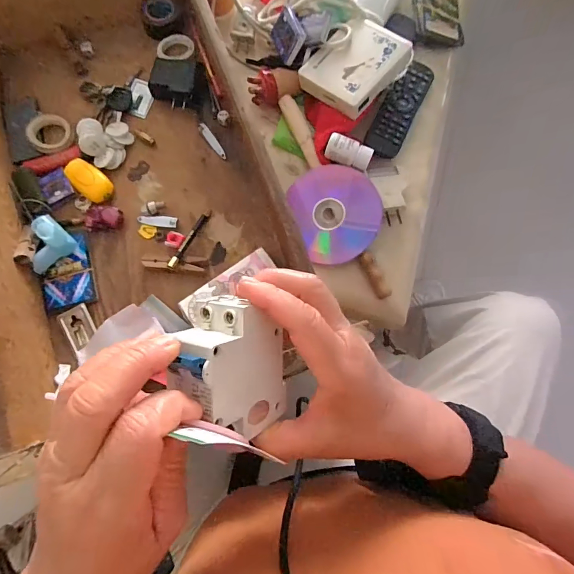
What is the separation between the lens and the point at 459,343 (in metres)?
0.501

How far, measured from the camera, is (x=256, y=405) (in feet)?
0.713

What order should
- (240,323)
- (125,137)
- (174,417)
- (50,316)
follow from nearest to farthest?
(174,417)
(240,323)
(50,316)
(125,137)

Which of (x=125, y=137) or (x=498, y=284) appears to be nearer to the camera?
(x=125, y=137)

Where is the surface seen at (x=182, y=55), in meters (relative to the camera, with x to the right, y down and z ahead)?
(-0.134, -0.298, 0.488)

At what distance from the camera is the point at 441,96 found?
0.501 m

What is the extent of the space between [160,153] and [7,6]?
9.66 inches

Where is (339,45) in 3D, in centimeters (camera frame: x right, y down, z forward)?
(6.2, -28.5, 44.6)

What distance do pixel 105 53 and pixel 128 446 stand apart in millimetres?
540

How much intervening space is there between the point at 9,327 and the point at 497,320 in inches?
21.15

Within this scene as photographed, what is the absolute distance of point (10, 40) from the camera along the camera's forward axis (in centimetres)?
46.7

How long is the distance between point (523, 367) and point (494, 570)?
307 millimetres

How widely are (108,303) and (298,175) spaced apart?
0.265 metres

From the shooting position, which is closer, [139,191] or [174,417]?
[174,417]

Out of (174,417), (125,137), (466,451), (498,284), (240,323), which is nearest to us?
(174,417)

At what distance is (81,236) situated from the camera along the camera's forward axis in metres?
0.428

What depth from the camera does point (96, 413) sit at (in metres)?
0.152

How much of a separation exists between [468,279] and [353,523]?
0.987 m

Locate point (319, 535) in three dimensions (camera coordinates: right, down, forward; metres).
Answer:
(0.020, 0.153, 0.233)

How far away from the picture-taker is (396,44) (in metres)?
0.437

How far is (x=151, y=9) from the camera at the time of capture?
18.84 inches

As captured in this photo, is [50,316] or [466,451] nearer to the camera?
[466,451]

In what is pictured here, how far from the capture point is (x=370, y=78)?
1.401ft
